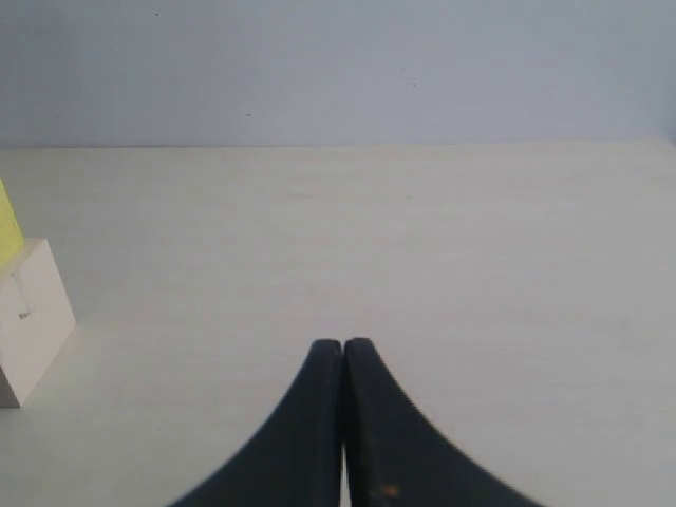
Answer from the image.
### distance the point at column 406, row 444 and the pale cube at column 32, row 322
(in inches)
13.2 in.

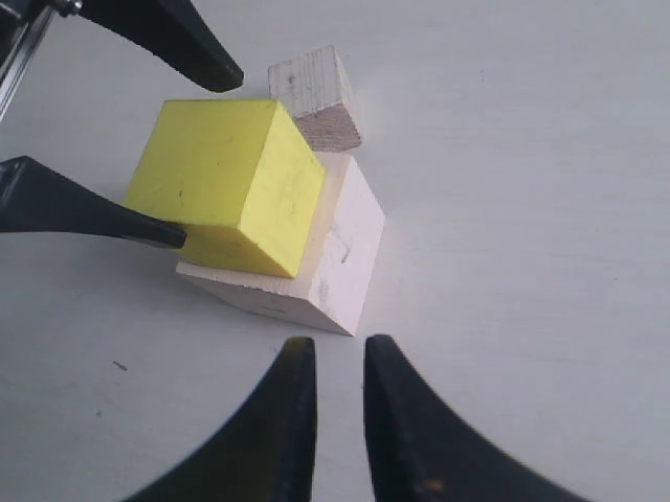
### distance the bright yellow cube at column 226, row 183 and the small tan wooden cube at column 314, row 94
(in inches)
5.7 in.

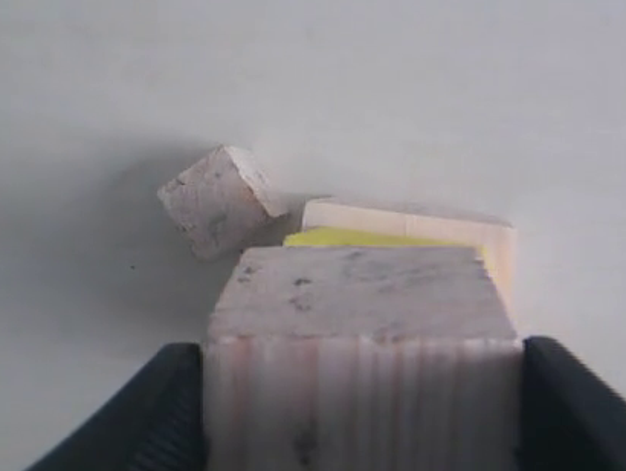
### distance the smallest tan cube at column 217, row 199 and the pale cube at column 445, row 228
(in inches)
4.4 in.

